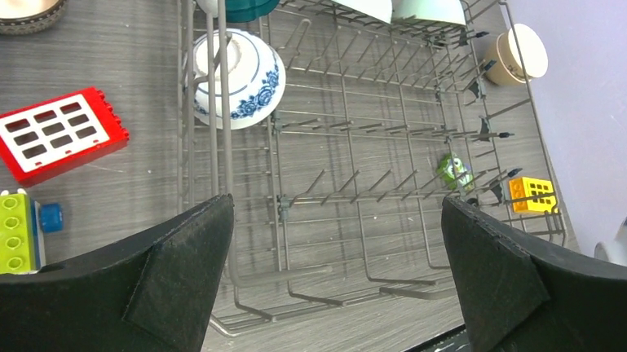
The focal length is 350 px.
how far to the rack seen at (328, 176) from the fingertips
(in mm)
357
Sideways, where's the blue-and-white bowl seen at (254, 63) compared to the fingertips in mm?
left by 87
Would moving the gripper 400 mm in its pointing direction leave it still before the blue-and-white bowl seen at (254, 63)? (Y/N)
N
